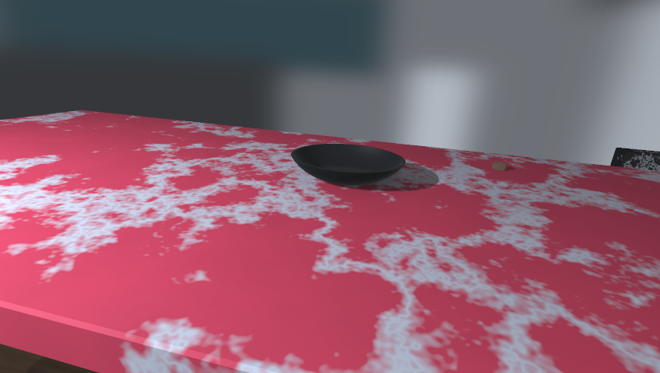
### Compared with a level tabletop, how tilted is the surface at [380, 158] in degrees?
46

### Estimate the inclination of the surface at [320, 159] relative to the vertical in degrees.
55

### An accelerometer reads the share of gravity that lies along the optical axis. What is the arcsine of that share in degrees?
19

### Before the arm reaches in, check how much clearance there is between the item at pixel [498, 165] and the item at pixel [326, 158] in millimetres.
155

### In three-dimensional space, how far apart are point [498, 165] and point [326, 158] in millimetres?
235

